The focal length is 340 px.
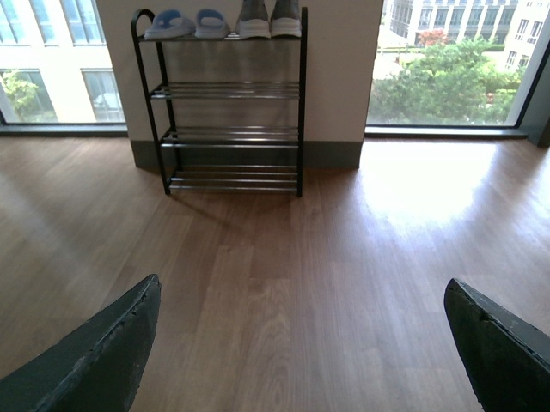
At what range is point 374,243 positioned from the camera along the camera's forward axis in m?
0.976

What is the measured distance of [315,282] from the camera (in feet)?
2.787

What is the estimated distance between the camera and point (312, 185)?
4.095 ft

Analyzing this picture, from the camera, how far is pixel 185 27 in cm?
97.6

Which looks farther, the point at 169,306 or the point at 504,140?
the point at 504,140

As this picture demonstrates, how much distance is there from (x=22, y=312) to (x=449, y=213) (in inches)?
47.23

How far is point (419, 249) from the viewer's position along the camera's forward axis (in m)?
0.951

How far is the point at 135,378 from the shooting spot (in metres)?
0.085

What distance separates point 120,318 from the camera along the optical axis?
7.8 cm

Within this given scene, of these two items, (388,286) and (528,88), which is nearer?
(388,286)

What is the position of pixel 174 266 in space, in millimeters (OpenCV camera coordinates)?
(-264, 148, 899)

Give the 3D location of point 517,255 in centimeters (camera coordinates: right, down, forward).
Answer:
(66.0, 12.3, 92.2)

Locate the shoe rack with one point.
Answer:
(232, 130)

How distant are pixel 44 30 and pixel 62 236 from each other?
987 mm

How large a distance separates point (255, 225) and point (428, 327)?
0.544 meters

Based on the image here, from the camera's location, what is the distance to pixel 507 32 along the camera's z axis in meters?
1.347

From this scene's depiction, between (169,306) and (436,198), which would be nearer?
(169,306)

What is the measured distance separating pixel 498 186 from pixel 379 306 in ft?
2.559
